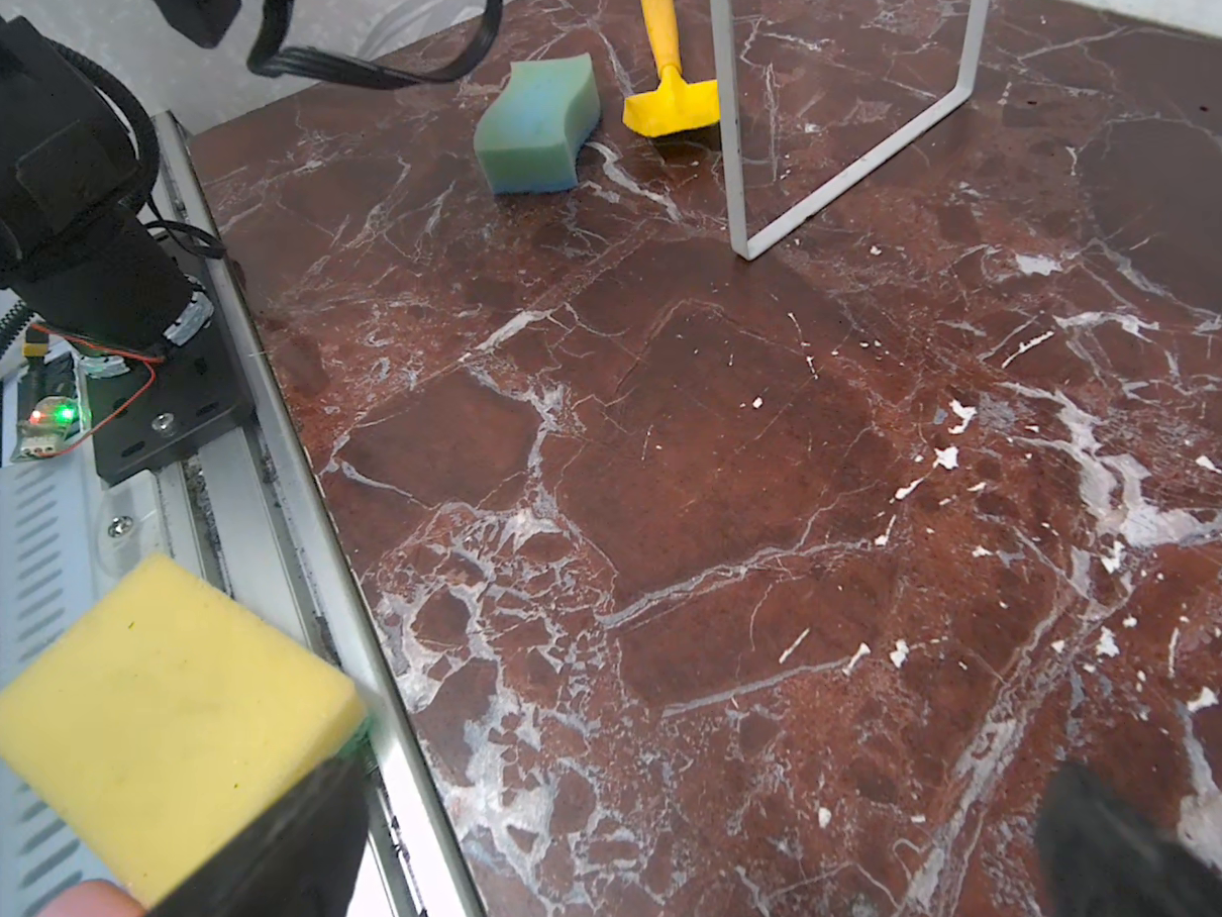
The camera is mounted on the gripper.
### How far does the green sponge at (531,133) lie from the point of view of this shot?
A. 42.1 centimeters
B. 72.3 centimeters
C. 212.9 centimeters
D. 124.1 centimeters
A

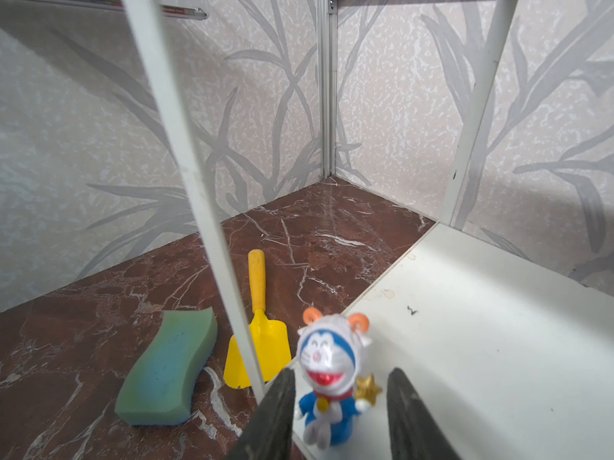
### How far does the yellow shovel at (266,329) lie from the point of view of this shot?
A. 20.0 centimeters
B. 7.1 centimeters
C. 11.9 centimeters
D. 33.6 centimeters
D

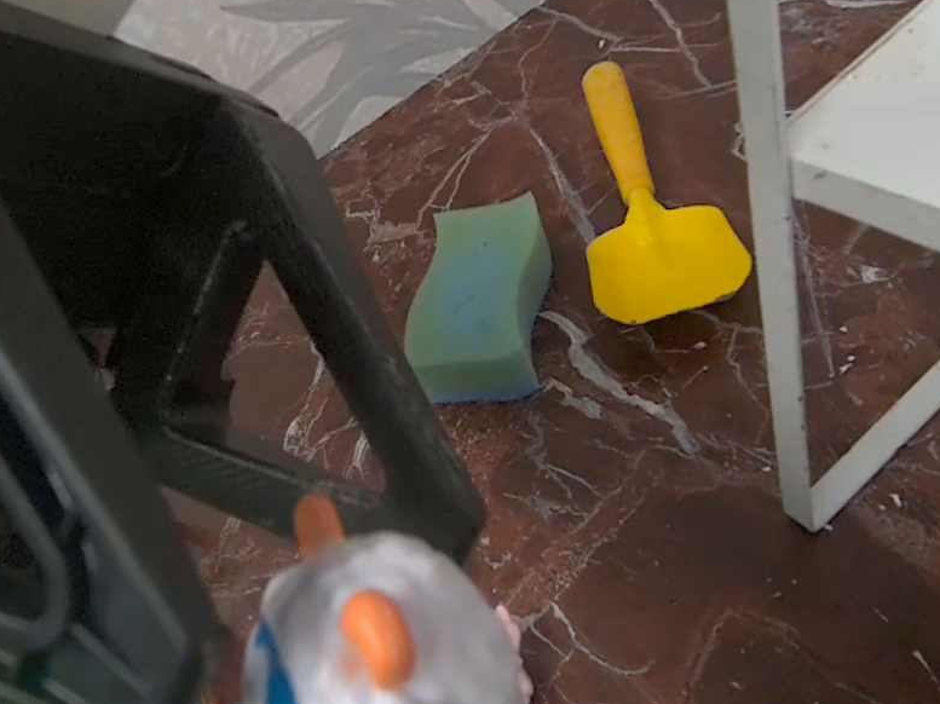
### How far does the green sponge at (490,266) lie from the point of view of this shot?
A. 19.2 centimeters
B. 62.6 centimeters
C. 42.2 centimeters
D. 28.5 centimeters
C

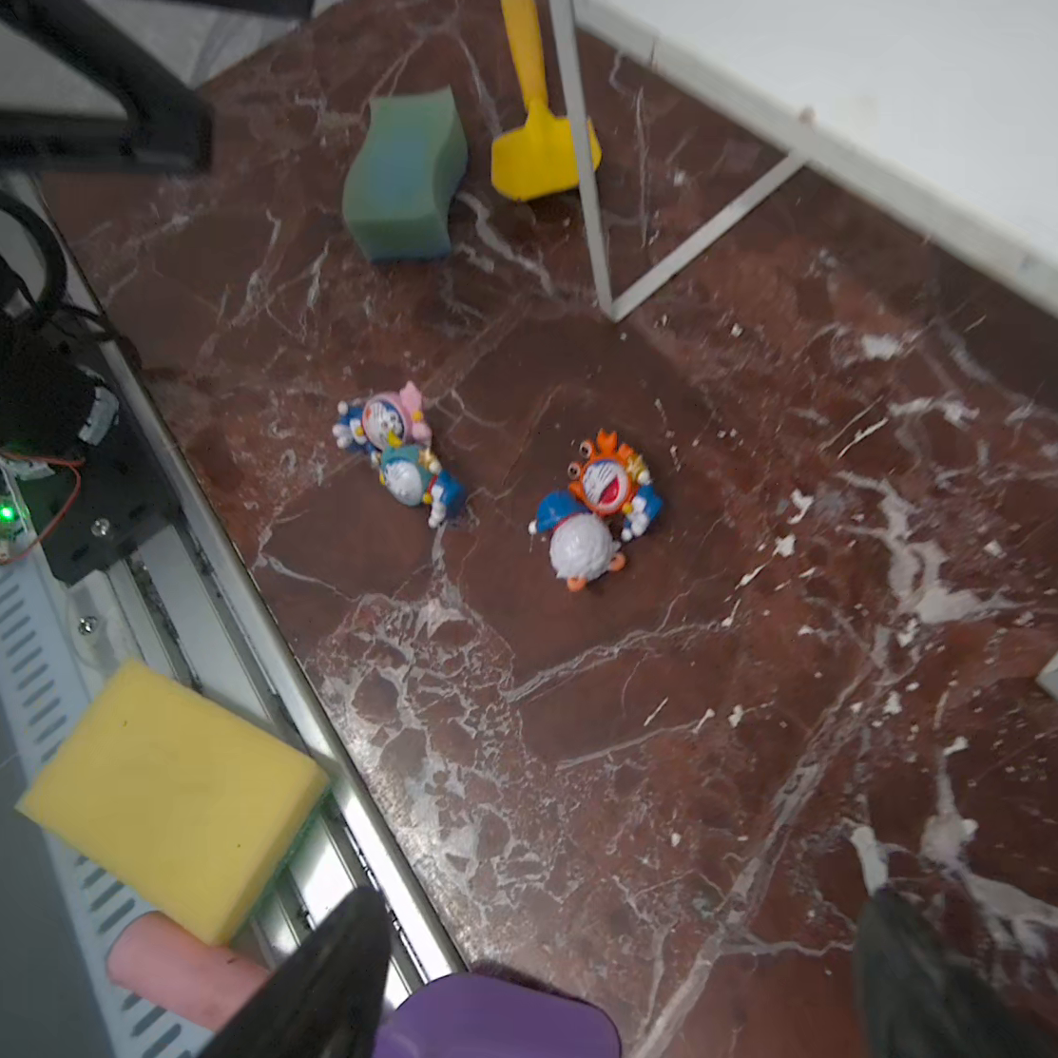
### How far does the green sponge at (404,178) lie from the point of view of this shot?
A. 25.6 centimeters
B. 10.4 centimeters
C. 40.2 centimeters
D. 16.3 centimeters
C

